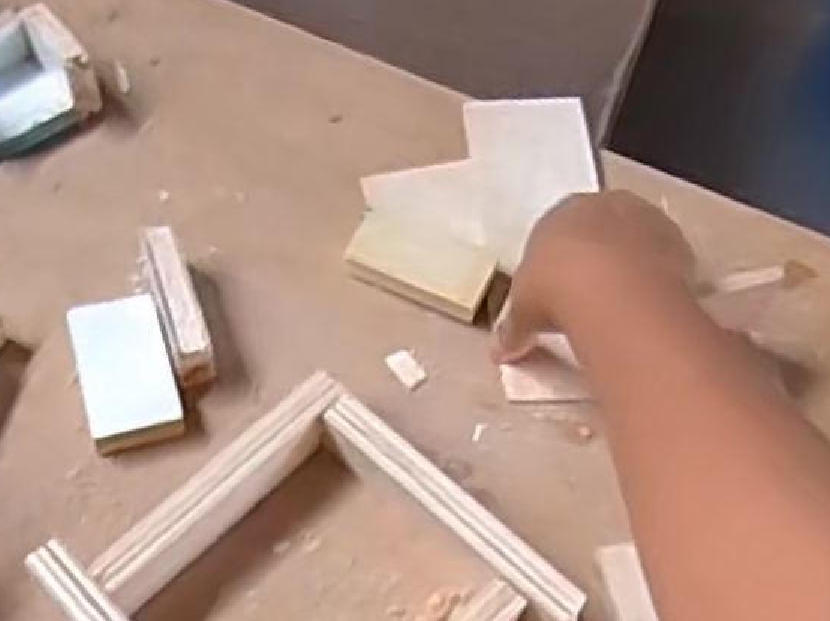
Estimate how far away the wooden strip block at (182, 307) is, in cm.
57.9
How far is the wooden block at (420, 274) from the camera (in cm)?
60.6
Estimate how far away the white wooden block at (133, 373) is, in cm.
56.3
